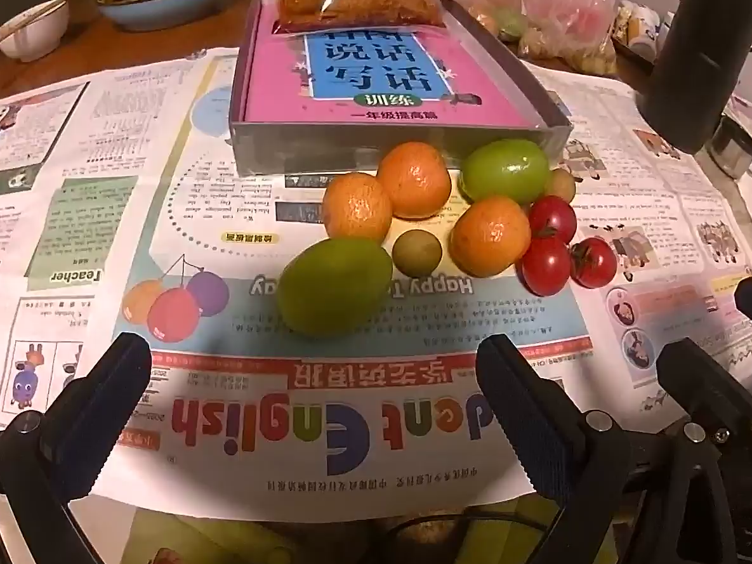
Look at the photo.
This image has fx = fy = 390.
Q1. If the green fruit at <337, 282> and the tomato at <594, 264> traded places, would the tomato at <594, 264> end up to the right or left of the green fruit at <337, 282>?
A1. Left

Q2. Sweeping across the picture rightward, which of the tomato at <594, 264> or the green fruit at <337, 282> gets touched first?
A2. The green fruit

